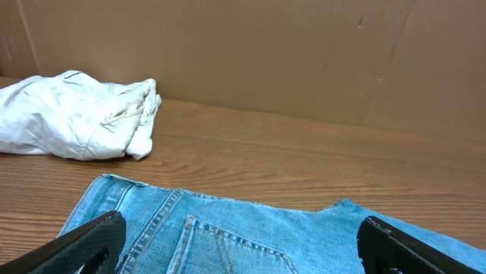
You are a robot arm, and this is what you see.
Compared with the fingertips, the pocket at (x=213, y=251) sits off to the side by 1.2 inches to the left.
Aligning the fingers with the jeans at (x=198, y=233), as seen in the wrist camera, takes a vertical move of 5.6 inches down.
From the fingertips, the distance to the cream-white garment at (x=74, y=117) comes to 14.6 inches.
Measured from the camera, the pocket at (x=213, y=251) is 10.0 inches away.
